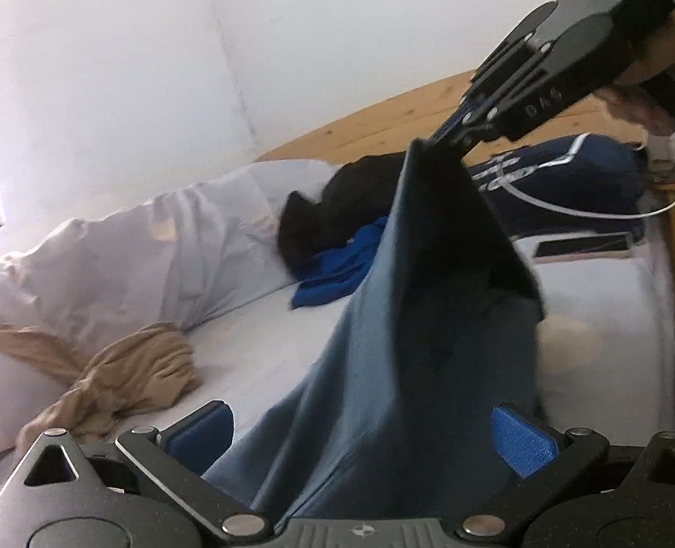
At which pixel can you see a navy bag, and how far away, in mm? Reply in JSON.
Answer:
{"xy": [569, 178], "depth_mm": 584}

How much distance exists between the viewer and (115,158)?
1.259 meters

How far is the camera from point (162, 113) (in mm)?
1383

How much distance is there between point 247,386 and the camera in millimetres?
458

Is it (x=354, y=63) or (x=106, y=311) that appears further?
(x=354, y=63)

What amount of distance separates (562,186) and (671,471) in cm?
64.2

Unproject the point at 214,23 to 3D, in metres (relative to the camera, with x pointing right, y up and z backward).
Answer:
(-0.573, 1.148, -1.533)

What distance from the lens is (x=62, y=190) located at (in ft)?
3.701

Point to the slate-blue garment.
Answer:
(396, 329)

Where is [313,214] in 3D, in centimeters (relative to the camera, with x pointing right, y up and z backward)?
(-5.6, 13.8, -93.6)

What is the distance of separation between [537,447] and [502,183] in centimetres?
71.3

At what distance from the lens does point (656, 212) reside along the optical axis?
53.3 centimetres

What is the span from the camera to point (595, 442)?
3.03 inches

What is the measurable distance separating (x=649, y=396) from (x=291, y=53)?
1546mm

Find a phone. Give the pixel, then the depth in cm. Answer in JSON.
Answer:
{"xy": [583, 246], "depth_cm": 50.7}

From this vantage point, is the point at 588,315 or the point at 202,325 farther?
the point at 202,325

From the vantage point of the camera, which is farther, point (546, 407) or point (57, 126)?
point (57, 126)

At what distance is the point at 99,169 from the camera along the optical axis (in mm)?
1219

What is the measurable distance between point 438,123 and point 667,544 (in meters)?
1.172

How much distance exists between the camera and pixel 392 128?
1195 mm
